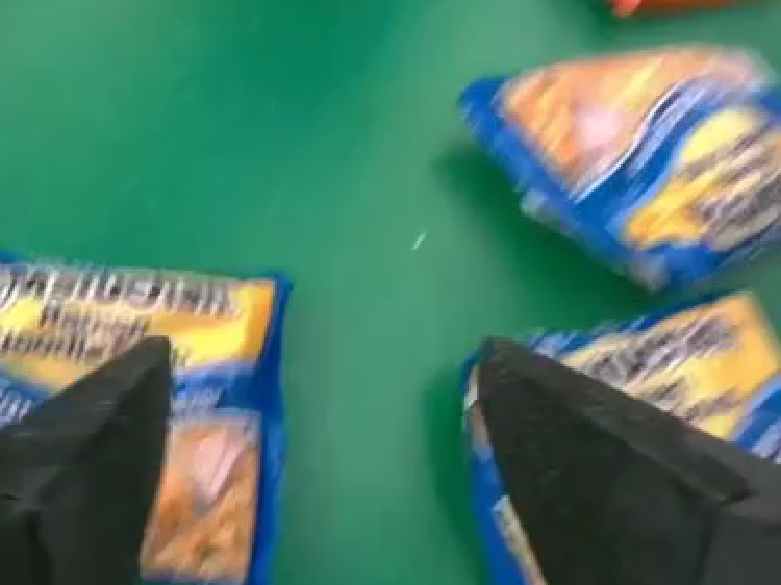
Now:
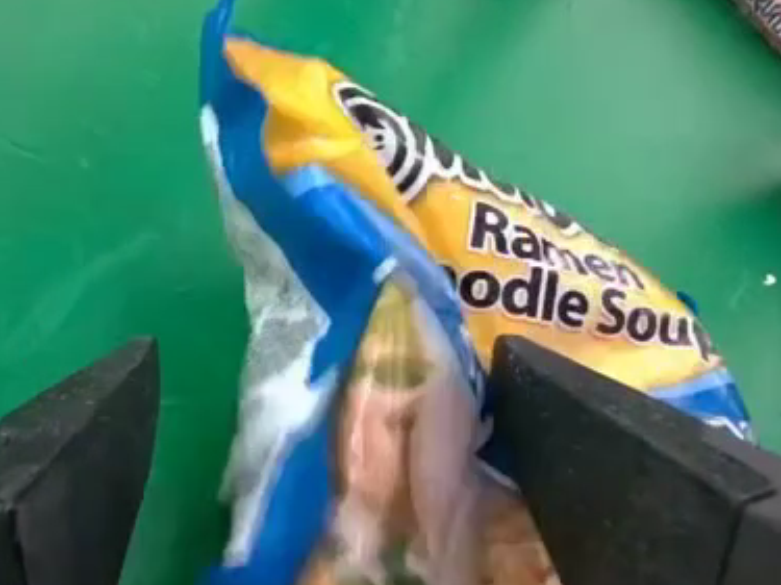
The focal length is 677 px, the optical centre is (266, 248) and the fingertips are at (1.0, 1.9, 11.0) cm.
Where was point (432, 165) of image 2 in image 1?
[15, 292]
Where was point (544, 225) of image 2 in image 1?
[88, 302]
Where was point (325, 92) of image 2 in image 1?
out of view
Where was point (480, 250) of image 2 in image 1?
[43, 327]
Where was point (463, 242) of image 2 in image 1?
[31, 327]
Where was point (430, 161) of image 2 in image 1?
[15, 290]
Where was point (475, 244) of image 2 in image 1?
[41, 324]
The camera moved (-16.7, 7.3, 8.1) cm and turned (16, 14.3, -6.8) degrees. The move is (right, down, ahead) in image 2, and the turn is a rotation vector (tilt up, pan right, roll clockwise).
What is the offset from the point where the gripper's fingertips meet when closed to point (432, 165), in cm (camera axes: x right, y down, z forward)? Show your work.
Match in image 1: (15, 292)
Lens distortion: small
Corrected for the turn = (15, 292) rotated by (-16, -14.3, 6.8) degrees = (-242, 464)
Disparity in x = -242 - 432 = -674 px
Pixels from centre = -242 - 266 = -508 px
Depth = (focal length × move right - pixels from centre × move ahead) / disparity = (677 × (-16.7) - (-508) × 8.1) / (-674) = (-11305.9 - (-4114.8)) / (-674) = -7191.1 / (-674) = 10.7 cm
Right of the camera = (x - centre x) × depth / focal length = (432 - 266) × 10.7 / 677 = 2.6 cm
Down from the camera = (y - centre y) × depth / focal length = (165 - 248) × 10.7 / 677 = -1.3 cm
From the fingertips = (right, down, depth) - fingertips = (2.6, -1.3, 10.7) - (1.0, 1.9, 11.0) = (1.6, -3.2, -0.3) cm
Is that point where the fingertips would close? no
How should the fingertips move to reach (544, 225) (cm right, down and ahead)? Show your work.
Match in image 1: (88, 302)
Lens distortion: small
Corrected for the turn = (88, 302) rotated by (-16, -14.3, 6.8) degrees = (-148, 483)
Disparity in x = -148 - 544 = -692 px
Pixels from centre = -148 - 266 = -414 px
Depth = (focal length × move right - pixels from centre × move ahead) / disparity = (677 × (-16.7) - (-414) × 8.1) / (-692) = (-11305.9 - (-3353.4)) / (-692) = -7952.5 / (-692) = 11.5 cm
Right of the camera = (x - centre x) × depth / focal length = (544 - 266) × 11.5 / 677 = 4.7 cm
Down from the camera = (y - centre y) × depth / focal length = (225 - 248) × 11.5 / 677 = -0.4 cm
From the fingertips = (right, down, depth) - fingertips = (4.7, -0.4, 11.5) - (1.0, 1.9, 11.0) = (3.7, -2.3, 0.5) cm
Is that point where the fingertips would close? no
